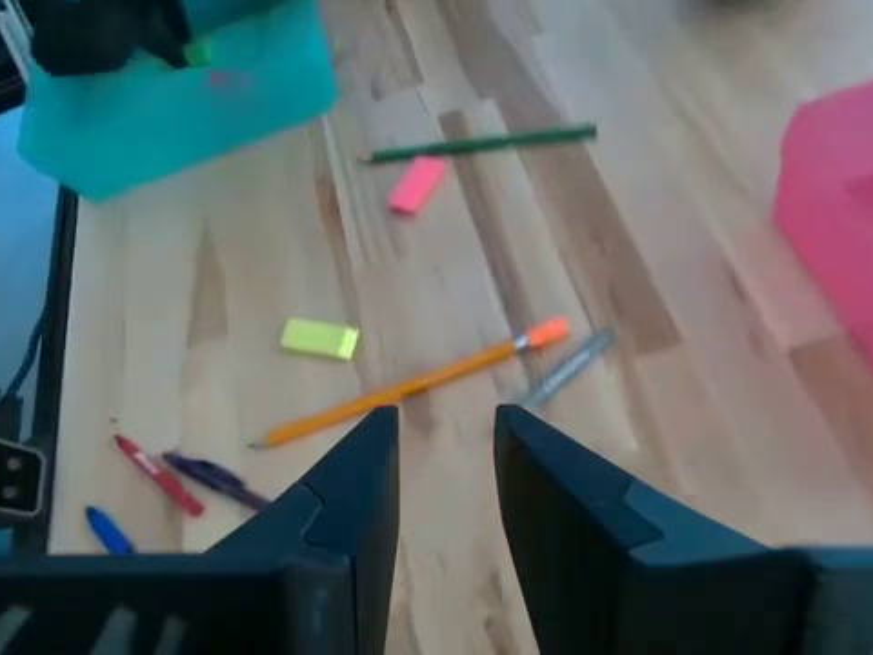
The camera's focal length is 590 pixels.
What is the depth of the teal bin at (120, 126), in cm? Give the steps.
Physical size ≈ 25.1 cm
Edge pixels: (20, 148), (322, 31)
Size in pixels = √((322 - 20)² + (148 - 31)²) = 324 px
Distance from the camera = focal length × physical size / size in pixels = 590 × 25.1 / 324 = 45.7 cm
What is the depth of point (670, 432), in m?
0.304
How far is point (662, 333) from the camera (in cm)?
32.7
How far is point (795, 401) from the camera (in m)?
0.296
